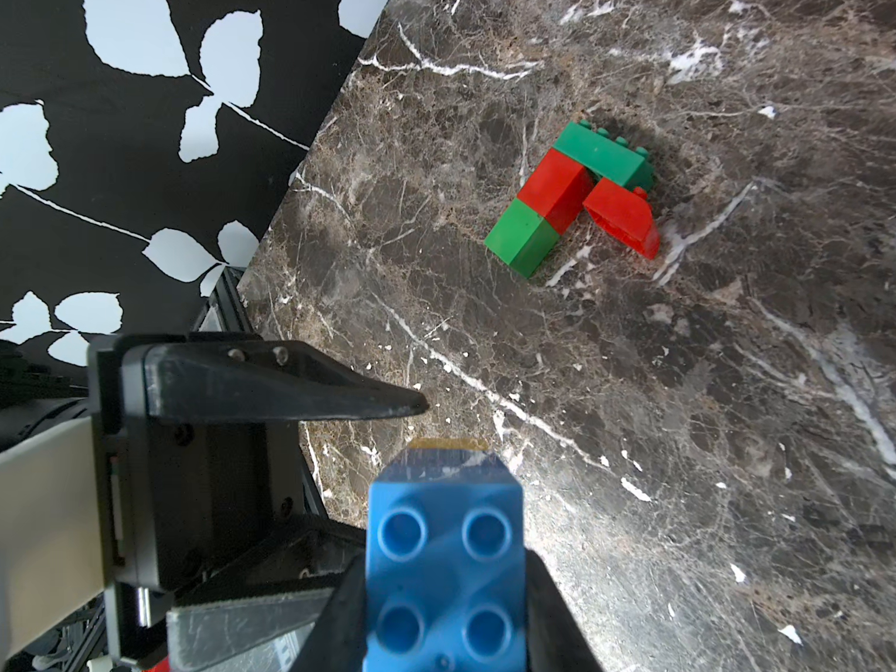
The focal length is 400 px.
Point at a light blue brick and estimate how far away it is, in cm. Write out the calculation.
Position in the image: (445, 553)
Edges: (366, 568), (524, 568)
Span in the image = 524 - 366 = 158 px
Real span ≈ 3.2 cm
Distance = focal length * real span / span in the image = 400 * 3.2 / 158 = 8.1 cm
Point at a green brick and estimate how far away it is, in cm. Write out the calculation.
Position in the image: (523, 238)
Edges: (498, 220), (545, 256)
Span in the image = sqrt((545 - 498)^2 + (256 - 220)^2) = 59 px
Real span ≈ 4.3 cm
Distance = focal length * real span / span in the image = 400 * 4.3 / 59 = 29.2 cm
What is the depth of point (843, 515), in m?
0.186
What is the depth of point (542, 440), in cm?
28.0
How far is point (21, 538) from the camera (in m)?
0.096
